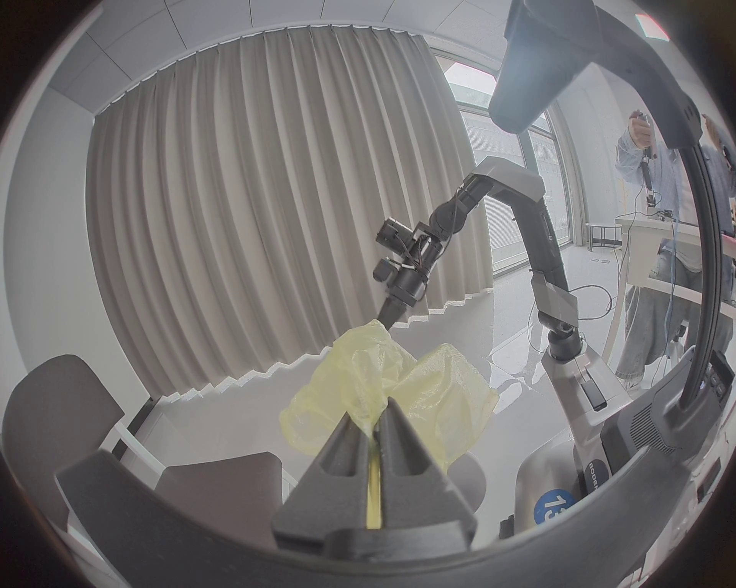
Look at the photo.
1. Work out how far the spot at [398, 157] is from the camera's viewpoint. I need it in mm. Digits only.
1286
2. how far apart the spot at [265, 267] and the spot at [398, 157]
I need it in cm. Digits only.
125.4
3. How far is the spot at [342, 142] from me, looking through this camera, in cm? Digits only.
119.1
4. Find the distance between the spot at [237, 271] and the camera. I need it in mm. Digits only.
1218
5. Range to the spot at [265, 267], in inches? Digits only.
50.0
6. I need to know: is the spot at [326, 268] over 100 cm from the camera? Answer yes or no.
Yes
